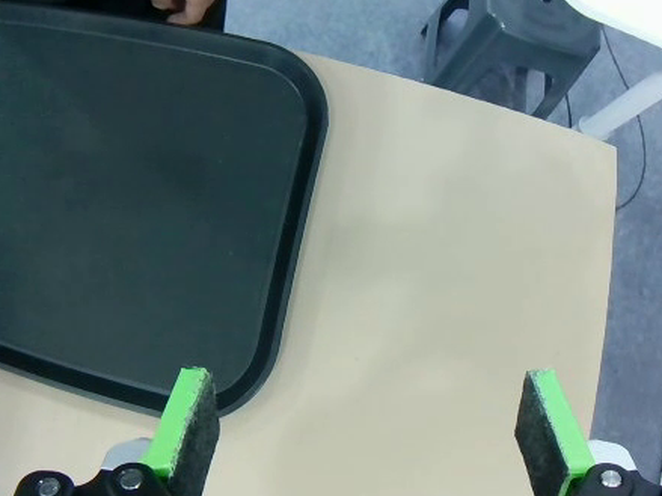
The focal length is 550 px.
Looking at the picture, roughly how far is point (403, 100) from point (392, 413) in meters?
0.227

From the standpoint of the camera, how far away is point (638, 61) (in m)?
1.386

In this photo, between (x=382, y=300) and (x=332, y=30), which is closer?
(x=382, y=300)

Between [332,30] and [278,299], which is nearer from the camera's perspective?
[278,299]

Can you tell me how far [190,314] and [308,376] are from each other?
0.088 meters

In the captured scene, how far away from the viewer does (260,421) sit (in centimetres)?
35.0

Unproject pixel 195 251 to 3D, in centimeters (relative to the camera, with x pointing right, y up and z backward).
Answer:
(-9.1, -0.2, -35.8)

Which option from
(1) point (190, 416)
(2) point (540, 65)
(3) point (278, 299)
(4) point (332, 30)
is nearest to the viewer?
(1) point (190, 416)

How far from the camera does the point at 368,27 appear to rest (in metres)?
1.325

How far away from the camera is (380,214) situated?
0.381 meters

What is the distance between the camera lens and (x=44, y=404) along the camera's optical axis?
0.332 m

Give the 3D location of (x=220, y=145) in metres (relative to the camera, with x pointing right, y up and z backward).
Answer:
(-0.077, 0.071, -0.371)

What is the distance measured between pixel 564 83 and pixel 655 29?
635 mm

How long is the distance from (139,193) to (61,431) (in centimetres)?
17.4

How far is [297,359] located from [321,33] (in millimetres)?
1129

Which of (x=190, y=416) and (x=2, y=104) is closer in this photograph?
(x=190, y=416)

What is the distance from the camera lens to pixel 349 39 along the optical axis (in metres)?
1.313

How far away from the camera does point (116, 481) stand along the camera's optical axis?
9.4cm

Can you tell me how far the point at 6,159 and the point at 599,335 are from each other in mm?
469

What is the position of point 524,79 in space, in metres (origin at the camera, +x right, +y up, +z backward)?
(0.484, 0.429, -1.279)

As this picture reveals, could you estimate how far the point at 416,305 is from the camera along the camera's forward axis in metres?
0.374

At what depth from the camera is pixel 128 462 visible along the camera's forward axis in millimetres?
105

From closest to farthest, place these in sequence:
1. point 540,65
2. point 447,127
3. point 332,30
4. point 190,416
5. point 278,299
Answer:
point 190,416 < point 278,299 < point 447,127 < point 540,65 < point 332,30
